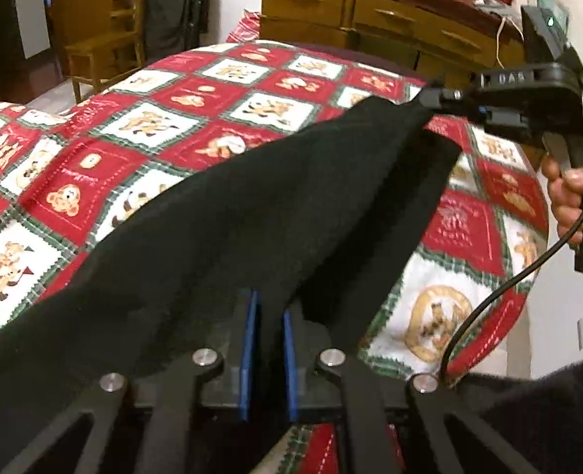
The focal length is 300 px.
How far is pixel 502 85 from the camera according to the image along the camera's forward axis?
0.15 meters

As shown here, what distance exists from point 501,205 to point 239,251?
248 millimetres

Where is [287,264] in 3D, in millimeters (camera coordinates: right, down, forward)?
(-2, 13, 141)

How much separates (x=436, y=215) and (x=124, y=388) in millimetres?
225

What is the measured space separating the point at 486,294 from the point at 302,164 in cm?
15.0

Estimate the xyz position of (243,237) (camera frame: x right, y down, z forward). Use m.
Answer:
(-0.025, 0.000, 0.157)

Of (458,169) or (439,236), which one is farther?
(458,169)

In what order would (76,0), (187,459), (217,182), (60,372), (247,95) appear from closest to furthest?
(187,459), (60,372), (217,182), (247,95), (76,0)

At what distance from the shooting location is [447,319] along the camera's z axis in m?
0.16

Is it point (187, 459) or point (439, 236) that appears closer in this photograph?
point (187, 459)

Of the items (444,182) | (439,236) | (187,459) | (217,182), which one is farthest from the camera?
(444,182)

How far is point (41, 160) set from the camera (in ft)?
0.74

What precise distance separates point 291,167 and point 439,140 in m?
0.21

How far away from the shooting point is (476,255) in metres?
0.19

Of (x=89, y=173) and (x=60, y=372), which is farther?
(x=89, y=173)

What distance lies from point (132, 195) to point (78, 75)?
193.4 cm

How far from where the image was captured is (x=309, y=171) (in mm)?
186

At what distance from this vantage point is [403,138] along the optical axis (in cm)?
20.4

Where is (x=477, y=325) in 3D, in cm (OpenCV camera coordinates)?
(12.1, 5.8, 16.3)

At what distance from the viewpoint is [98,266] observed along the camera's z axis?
0.14 m

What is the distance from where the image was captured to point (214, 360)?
7.5 centimetres

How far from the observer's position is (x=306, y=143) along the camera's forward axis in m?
0.20

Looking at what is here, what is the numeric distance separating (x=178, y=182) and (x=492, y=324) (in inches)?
9.00
